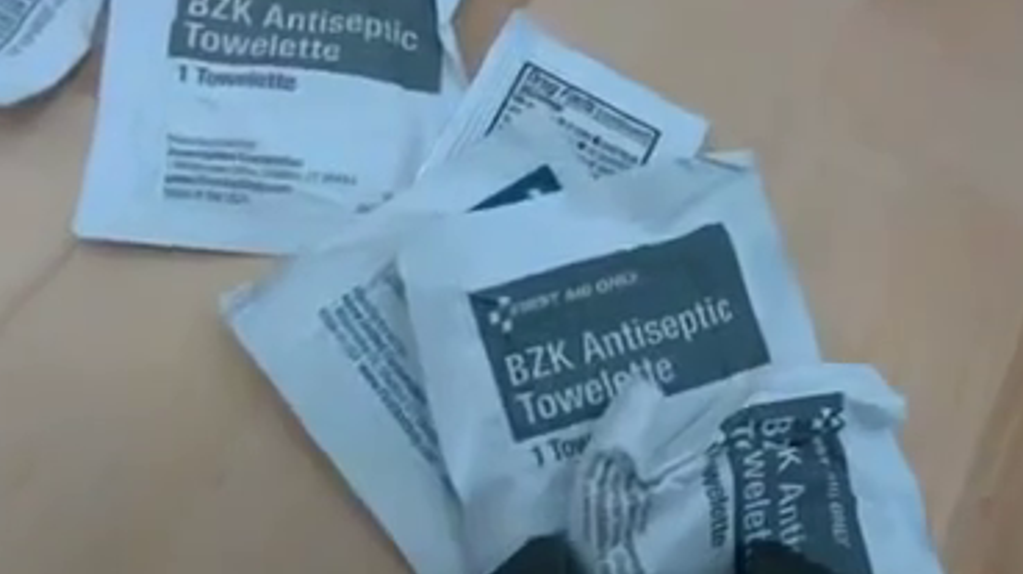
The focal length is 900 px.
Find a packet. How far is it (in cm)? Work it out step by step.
Pixel: (284, 81)
Edge pixels: (107, 61), (456, 103)
Size in the image = √((456 - 107)² + (103 - 61)²) = 352 px
True size ≈ 4.7 cm
Distance = focal length × true size / size in the image = 900 × 4.7 / 352 = 12.0 cm
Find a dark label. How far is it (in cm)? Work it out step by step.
Pixel: (616, 320)
Edge pixels: (491, 369), (745, 290)
Size in the image = √((745 - 491)² + (369 - 290)²) = 266 px
True size ≈ 3.5 cm
Distance = focal length × true size / size in the image = 900 × 3.5 / 266 = 11.8 cm
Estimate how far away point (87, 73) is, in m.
0.120
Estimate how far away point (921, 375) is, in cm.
12.6
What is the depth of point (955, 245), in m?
0.133
